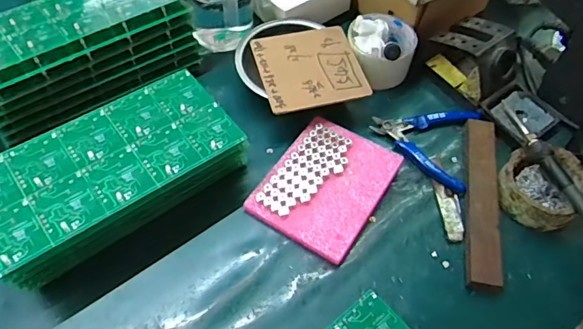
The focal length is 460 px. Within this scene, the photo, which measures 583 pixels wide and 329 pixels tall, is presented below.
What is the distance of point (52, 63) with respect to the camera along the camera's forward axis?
469 millimetres

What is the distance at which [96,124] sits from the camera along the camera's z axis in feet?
1.407

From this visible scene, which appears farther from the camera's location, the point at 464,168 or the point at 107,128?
the point at 464,168

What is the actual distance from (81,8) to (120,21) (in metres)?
0.051

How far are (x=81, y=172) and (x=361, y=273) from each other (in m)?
0.266

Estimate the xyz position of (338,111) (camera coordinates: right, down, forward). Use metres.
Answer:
(0.059, -0.066, 0.587)

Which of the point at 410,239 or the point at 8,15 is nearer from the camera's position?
the point at 410,239

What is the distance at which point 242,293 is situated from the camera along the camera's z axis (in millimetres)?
418

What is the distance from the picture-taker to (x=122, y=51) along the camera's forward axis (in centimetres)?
50.5

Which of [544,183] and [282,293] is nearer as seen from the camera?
[282,293]

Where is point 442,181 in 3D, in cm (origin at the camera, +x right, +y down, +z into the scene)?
(16.2, 1.8, 49.2)

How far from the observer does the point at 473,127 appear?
52.2 cm

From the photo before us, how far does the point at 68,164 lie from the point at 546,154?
0.445 m

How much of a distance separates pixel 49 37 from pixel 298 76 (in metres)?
0.253

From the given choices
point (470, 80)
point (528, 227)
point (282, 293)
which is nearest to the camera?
point (282, 293)

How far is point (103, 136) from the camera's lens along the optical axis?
421 mm

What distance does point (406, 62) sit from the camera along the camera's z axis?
0.565 meters

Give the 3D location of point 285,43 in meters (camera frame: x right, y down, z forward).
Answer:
(-0.006, -0.142, 0.552)

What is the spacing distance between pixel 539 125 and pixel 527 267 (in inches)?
7.26

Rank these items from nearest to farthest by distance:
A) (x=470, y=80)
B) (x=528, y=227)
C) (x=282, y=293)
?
(x=282, y=293) → (x=528, y=227) → (x=470, y=80)

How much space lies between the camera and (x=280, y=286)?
42.5 cm

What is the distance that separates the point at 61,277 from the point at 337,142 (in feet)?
0.968

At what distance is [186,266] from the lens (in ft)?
1.436
